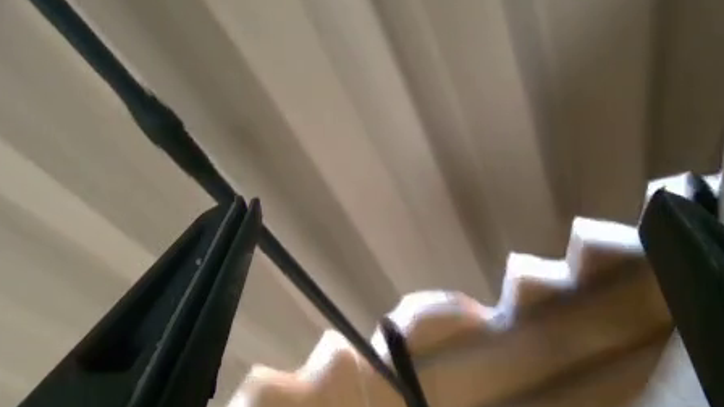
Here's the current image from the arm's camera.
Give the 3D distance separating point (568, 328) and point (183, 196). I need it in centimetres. 68.4 centimetres.
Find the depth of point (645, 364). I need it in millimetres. 838 millimetres.
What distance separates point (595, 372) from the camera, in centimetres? 85.2 centimetres.
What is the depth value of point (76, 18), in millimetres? 389 millimetres.
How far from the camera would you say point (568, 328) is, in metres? 0.908 metres.
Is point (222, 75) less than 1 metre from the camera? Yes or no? Yes.
